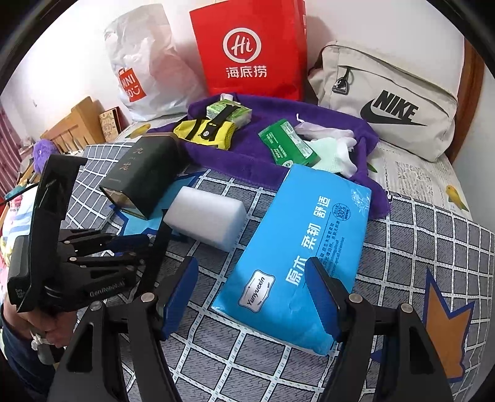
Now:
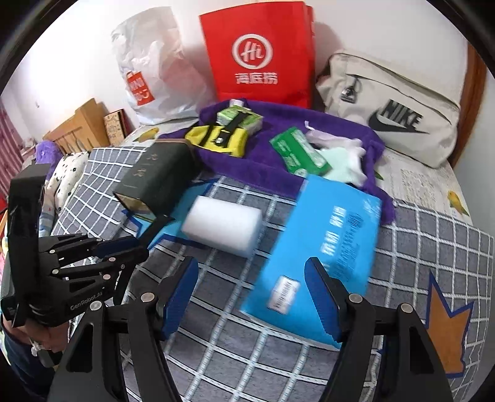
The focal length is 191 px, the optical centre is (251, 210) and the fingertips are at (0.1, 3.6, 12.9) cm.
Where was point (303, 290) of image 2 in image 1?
[279, 287]
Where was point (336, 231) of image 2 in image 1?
[319, 222]
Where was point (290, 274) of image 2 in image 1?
[266, 269]
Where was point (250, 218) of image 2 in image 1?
[230, 210]
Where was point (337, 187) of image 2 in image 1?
[324, 176]
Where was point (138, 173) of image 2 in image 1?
[123, 166]
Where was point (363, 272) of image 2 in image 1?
[349, 268]
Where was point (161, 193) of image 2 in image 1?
[144, 187]
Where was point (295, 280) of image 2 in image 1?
[270, 275]
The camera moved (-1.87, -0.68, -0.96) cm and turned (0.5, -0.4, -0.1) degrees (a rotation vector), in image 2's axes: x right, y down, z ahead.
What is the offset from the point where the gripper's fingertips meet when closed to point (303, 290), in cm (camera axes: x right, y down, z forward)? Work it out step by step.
Match in image 1: (279, 287)
Lens distortion: too large to triangulate
Depth ≈ 12.6 cm
Right of the camera ≈ 3.8 cm
Down from the camera ≈ 5.8 cm
Offset = (right, down, depth) − fingertips = (3.8, 5.8, 12.6) − (0.1, 3.6, 12.9) = (3.7, 2.2, -0.3) cm
Between the fingers? no
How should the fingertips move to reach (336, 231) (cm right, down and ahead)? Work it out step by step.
Match in image 1: (319, 222)
Lens distortion: too large to triangulate
Depth ≈ 15.0 cm
Right of the camera ≈ 7.2 cm
Down from the camera ≈ 1.8 cm
Offset = (right, down, depth) − fingertips = (7.2, 1.8, 15.0) − (0.1, 3.6, 12.9) = (7.1, -1.8, 2.1) cm
Between the fingers? no
